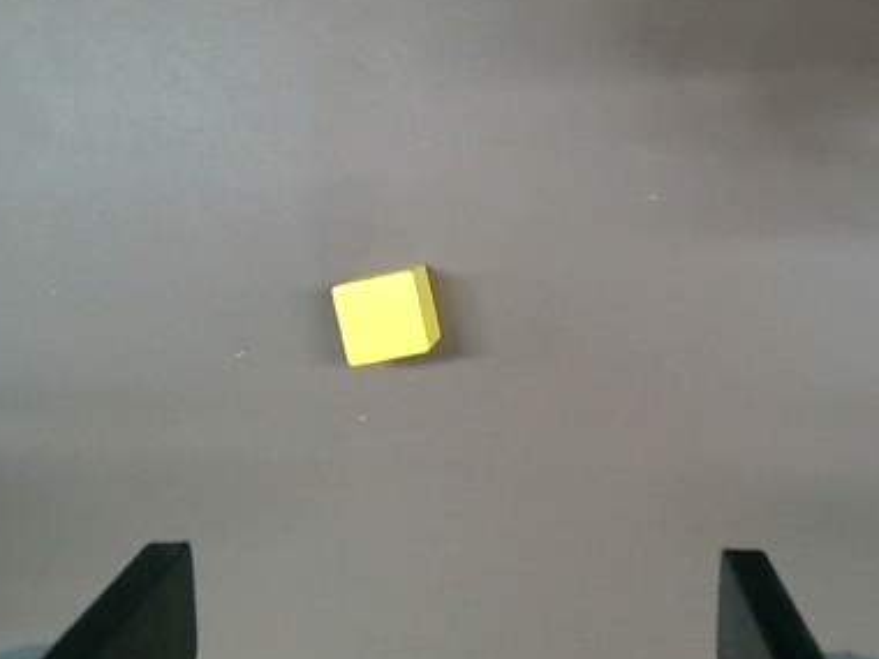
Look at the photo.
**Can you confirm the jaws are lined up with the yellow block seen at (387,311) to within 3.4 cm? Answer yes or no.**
No.

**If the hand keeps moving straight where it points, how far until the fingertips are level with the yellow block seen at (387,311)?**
36 cm.

